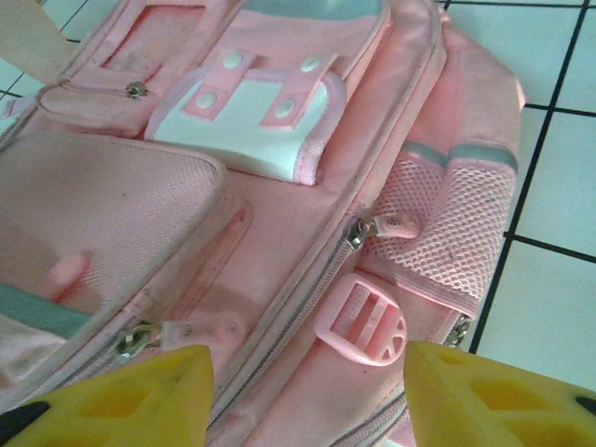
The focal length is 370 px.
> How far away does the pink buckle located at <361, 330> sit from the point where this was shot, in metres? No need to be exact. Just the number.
0.16
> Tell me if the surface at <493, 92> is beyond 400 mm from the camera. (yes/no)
No
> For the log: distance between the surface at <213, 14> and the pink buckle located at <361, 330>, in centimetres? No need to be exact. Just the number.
24
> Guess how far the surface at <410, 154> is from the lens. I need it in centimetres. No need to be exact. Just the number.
21
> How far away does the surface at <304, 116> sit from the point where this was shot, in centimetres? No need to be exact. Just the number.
20
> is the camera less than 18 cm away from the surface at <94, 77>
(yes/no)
No
